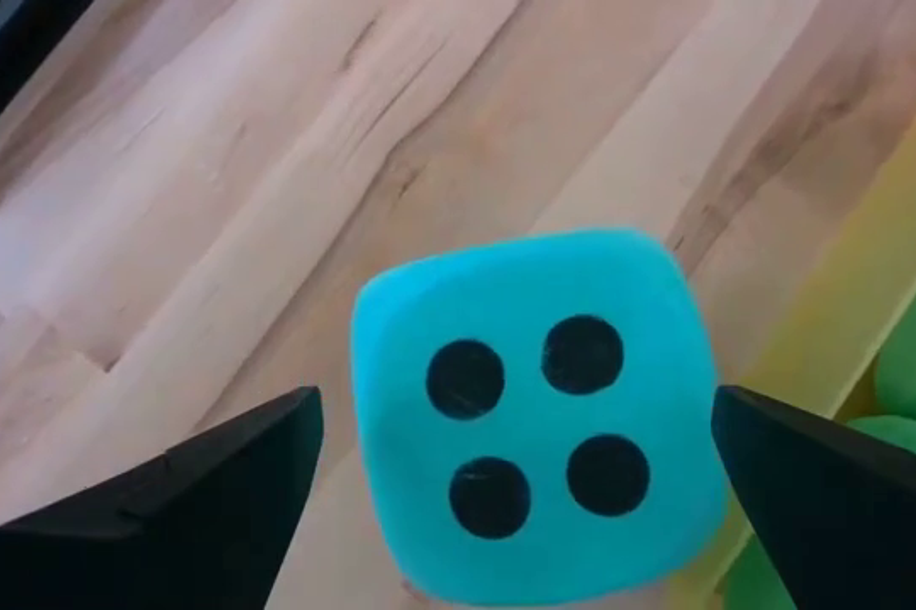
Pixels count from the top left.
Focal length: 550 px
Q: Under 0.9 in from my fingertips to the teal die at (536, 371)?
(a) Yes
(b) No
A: (a) Yes
